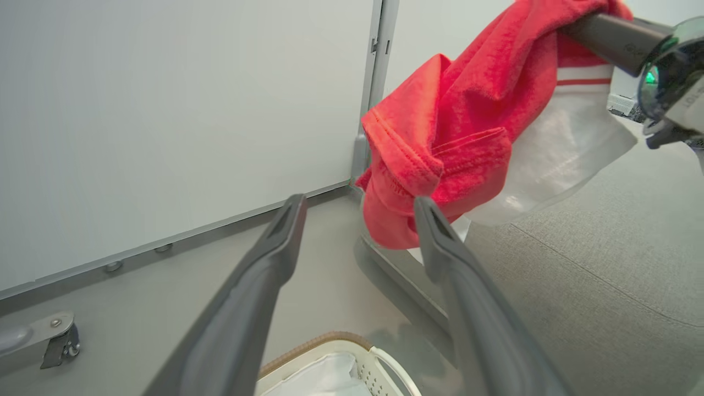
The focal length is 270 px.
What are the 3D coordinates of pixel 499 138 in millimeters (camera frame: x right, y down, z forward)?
(89, -30, 160)

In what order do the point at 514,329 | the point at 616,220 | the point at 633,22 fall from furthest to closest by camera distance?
1. the point at 616,220
2. the point at 633,22
3. the point at 514,329

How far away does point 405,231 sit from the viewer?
0.184 m

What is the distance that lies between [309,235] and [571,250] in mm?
598

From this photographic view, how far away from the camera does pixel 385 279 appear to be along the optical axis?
26.58 inches

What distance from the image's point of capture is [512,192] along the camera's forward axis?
19.6cm

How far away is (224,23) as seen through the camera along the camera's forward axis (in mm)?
474

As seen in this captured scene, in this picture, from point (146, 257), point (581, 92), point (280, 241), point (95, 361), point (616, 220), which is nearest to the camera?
point (280, 241)

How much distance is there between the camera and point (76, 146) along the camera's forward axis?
425 millimetres

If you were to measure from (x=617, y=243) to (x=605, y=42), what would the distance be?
0.327 metres

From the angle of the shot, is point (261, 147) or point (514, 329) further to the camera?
point (261, 147)

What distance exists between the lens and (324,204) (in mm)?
902

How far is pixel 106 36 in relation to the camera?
38.4 cm

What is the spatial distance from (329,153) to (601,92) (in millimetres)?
668

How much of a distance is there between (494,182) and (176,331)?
626 mm

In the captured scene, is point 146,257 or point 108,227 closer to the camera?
point 108,227

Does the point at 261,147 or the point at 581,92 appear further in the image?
the point at 261,147

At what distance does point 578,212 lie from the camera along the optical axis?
382 mm

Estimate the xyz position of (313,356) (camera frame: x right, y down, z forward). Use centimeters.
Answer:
(-5.8, 25.2, 39.3)

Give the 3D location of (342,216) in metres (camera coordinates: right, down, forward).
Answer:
(-0.030, 0.091, 0.862)

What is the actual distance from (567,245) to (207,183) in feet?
2.217

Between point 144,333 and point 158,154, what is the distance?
352 millimetres

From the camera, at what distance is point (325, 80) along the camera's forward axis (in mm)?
666
